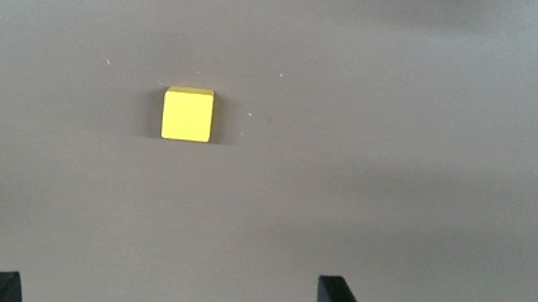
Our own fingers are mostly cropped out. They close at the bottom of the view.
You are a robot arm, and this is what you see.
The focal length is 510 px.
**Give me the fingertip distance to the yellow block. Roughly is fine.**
About 356 mm.

